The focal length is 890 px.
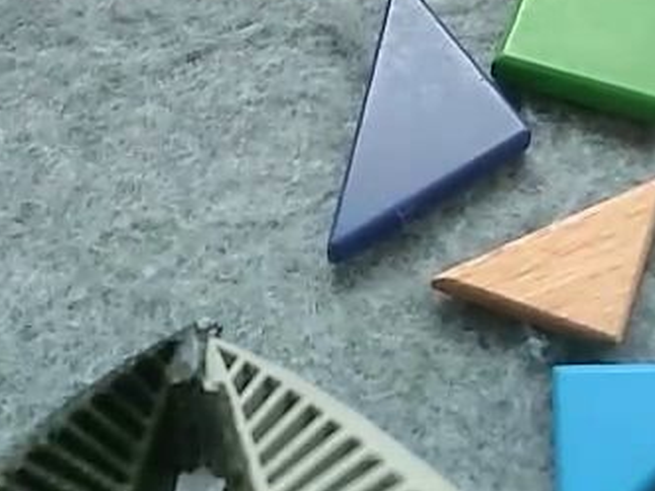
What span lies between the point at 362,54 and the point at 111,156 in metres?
0.060

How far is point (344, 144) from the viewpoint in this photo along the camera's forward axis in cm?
18.8

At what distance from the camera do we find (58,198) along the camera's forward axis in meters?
0.192

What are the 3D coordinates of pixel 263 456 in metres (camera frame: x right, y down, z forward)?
(-0.007, 0.024, 0.104)

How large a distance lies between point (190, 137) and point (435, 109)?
0.054 m

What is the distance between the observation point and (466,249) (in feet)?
0.581

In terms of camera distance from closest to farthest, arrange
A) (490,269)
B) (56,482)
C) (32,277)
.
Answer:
(56,482), (490,269), (32,277)

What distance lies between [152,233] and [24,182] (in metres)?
0.034

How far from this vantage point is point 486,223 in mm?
178

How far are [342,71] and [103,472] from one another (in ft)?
0.386

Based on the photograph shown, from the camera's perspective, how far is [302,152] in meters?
0.189

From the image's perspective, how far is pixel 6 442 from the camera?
6.88 inches

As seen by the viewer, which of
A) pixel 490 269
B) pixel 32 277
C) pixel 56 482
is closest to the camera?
pixel 56 482

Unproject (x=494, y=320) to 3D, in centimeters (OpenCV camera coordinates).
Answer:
(3.1, 1.4, 17.2)

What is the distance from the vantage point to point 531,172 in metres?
0.181

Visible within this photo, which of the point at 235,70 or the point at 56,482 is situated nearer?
the point at 56,482

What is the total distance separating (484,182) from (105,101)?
8.6 centimetres

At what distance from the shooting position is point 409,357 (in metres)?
0.171

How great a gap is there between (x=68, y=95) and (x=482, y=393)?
0.113 metres

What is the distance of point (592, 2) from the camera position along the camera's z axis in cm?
18.2

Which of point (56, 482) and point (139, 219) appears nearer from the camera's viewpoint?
point (56, 482)

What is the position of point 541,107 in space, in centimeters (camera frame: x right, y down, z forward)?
(4.3, -2.8, 18.5)
